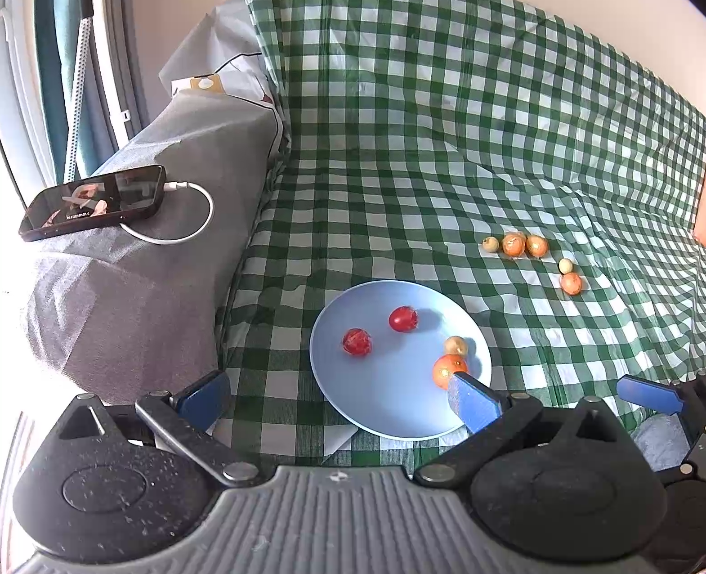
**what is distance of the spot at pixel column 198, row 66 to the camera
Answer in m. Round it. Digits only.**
0.53

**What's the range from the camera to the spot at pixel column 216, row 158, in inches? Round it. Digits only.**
14

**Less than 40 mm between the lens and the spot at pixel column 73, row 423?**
No.

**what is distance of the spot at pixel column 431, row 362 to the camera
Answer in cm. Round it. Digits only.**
35

